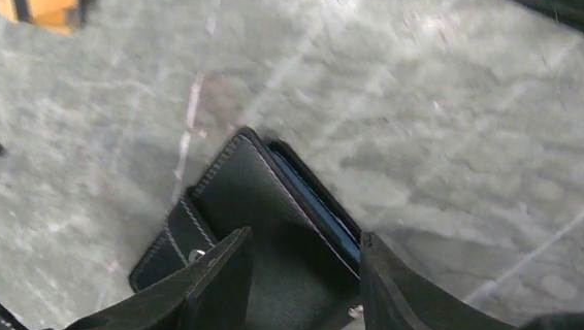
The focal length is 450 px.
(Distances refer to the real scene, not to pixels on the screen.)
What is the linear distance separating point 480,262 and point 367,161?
51 mm

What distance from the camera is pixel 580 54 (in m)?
0.118

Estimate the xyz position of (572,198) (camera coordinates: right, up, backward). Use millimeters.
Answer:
(82, -10, -125)

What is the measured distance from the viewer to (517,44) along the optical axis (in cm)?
12.6

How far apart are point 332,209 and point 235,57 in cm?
7.0

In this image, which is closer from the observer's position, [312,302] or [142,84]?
[312,302]

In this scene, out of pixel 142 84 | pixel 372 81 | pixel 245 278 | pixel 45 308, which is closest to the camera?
pixel 245 278

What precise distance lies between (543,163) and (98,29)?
19.6 centimetres

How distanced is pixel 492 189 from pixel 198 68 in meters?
0.124

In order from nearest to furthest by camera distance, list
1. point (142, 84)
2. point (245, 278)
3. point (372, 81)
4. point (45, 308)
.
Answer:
point (245, 278) → point (372, 81) → point (142, 84) → point (45, 308)

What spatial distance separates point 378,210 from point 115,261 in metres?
0.156

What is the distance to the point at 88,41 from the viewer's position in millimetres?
221

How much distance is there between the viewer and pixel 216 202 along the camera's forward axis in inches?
7.03

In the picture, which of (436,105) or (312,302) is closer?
(436,105)

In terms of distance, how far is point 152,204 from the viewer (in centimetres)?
22.0

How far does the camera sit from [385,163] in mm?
154

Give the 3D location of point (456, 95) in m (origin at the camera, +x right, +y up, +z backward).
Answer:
(0.052, 0.022, -0.138)

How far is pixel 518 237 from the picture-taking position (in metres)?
0.135

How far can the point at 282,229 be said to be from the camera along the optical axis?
6.44 inches

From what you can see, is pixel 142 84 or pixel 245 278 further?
pixel 142 84

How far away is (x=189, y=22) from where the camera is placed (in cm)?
18.7

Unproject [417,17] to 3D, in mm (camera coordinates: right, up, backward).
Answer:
(39, 46, -140)

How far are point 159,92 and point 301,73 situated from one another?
73 millimetres
